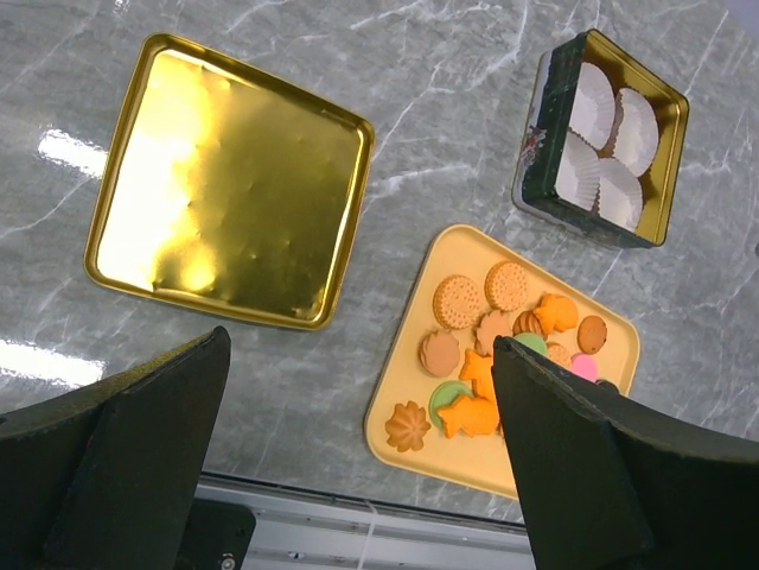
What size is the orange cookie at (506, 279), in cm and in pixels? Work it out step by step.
Actual size ≈ 4.6 cm
Opposite edges: (506, 261), (506, 310)
Apparent size = 310 - 261 = 49 px
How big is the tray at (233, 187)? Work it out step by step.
Actual size ≈ 17.9 cm
Opposite edges: (110, 154), (357, 217)
Apparent size = sqrt((357 - 110)^2 + (217 - 154)^2) = 255 px
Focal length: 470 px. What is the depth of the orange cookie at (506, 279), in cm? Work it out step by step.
Depth = focal length * actual size / apparent size = 470 * 4.6 / 49 = 44.1 cm
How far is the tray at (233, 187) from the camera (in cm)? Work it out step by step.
Depth = focal length * actual size / apparent size = 470 * 17.9 / 255 = 33.0 cm
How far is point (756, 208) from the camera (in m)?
0.667
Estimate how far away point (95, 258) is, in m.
0.301
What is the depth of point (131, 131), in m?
0.308
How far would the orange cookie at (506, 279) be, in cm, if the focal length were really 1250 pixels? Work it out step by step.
Depth = focal length * actual size / apparent size = 1250 * 4.6 / 49 = 117.3 cm
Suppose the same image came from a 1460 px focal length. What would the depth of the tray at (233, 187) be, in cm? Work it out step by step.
Depth = focal length * actual size / apparent size = 1460 * 17.9 / 255 = 102.5 cm
